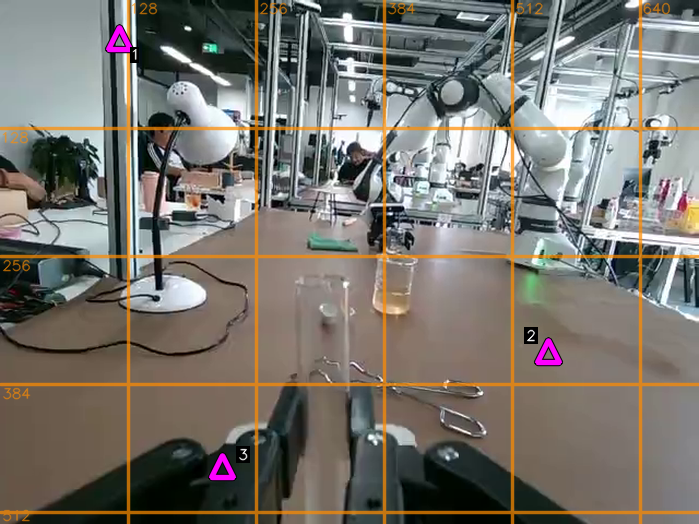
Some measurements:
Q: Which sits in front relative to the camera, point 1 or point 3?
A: point 3
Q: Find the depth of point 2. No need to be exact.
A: 672 millimeters
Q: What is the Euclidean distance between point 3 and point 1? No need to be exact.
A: 816 millimeters
